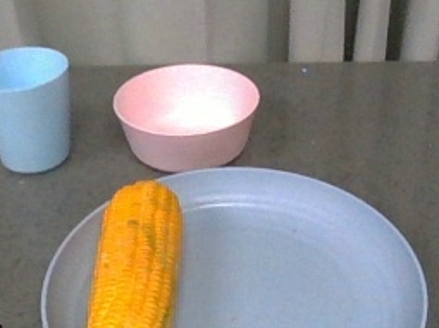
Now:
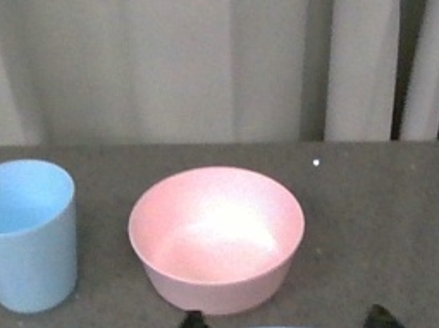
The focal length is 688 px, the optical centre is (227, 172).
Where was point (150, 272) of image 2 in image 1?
[129, 132]
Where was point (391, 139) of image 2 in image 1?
[345, 60]
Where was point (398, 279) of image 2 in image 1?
[340, 151]
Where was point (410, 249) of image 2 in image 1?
[353, 132]
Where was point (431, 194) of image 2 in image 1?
[375, 97]
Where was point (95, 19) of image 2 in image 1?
out of view
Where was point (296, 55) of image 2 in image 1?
out of view
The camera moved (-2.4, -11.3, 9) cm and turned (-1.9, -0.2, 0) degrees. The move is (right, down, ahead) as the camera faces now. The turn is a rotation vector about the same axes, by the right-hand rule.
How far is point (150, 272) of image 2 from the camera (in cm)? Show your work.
In image 1: (129, 132)
Lens distortion: small
With the camera's turn undone = (129, 132) rotated by (1.9, 0.2, 0) degrees = (131, 109)
Parallax in y = 109 − 272 = -163 px
Pixels from centre = 109 − 172 = -63 px
Depth = (focal length × move down − pixels from centre × move ahead) ÷ parallax = (688 × (-11.3) − (-63) × 9) ÷ (-163) = (-7774.4 − (-567)) ÷ (-163) = -7207.4 ÷ (-163) = 44.2 cm
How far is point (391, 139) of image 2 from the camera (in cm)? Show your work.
In image 1: (345, 60)
Lens distortion: small
With the camera's turn undone = (345, 60) rotated by (1.9, 0.2, 0) degrees = (348, 36)
Parallax in y = 36 − 139 = -103 px
Pixels from centre = 36 − 172 = -136 px
Depth = (focal length × move down − pixels from centre × move ahead) ÷ parallax = (688 × (-11.3) − (-136) × 9) ÷ (-103) = (-7774.4 − (-1224)) ÷ (-103) = -6550.4 ÷ (-103) = 63.6 cm
